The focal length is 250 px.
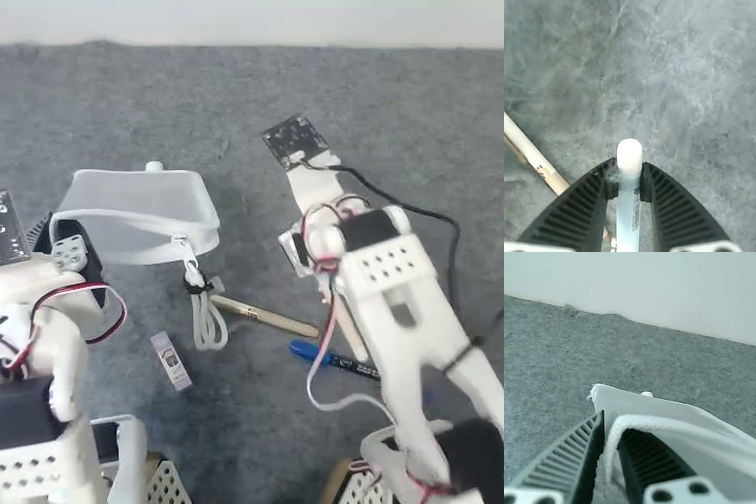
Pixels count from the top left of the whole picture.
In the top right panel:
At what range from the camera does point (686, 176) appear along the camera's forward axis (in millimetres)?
207

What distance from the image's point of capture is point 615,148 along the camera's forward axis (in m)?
0.21

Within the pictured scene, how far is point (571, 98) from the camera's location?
0.674 feet

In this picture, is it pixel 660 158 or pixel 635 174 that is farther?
pixel 660 158

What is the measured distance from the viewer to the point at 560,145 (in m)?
0.20

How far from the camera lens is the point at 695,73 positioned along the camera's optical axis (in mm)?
207

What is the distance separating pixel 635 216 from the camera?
0.431ft

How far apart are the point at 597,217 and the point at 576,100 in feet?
0.41

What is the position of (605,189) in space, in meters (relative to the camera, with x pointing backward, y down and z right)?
(-0.116, 0.029, -0.011)

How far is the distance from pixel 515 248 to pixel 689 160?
155 mm

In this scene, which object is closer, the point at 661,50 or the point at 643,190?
the point at 643,190

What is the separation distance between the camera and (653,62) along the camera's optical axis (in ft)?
0.68

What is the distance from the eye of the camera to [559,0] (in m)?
0.20

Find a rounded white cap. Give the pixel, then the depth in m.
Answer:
[630,155], 0.120 m

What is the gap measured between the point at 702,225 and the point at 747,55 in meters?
0.17

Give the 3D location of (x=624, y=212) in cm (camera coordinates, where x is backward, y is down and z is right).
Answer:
(-12.9, 4.4, -0.3)

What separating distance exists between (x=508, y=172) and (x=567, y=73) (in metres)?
0.09
